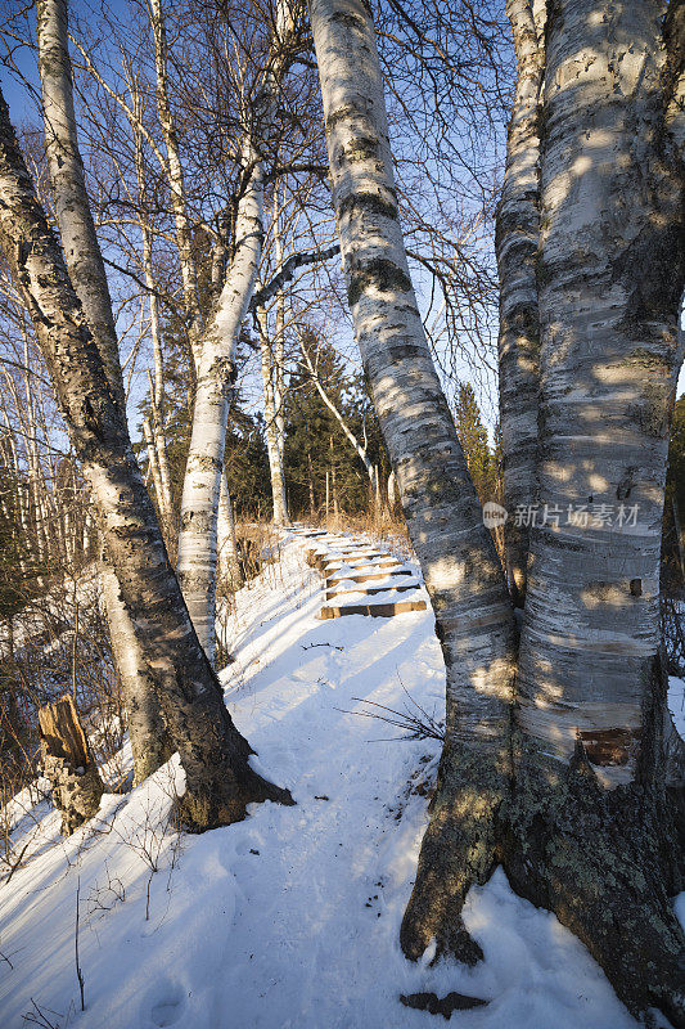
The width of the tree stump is 0.25 meters.
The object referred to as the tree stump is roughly 0.61 meters long.
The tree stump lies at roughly 2.23 meters from the camera.
